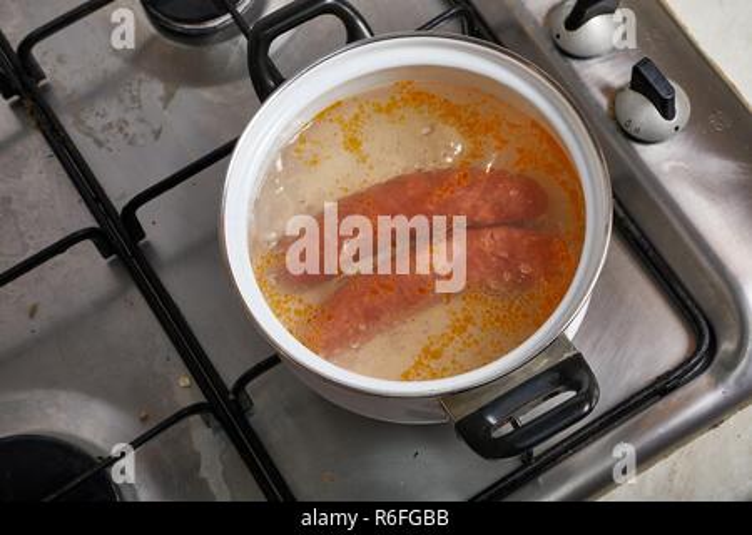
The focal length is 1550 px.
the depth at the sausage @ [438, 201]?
85.4 cm

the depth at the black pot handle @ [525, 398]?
79.2 cm

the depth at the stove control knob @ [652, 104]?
85.9 cm

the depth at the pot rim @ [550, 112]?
84.3 cm

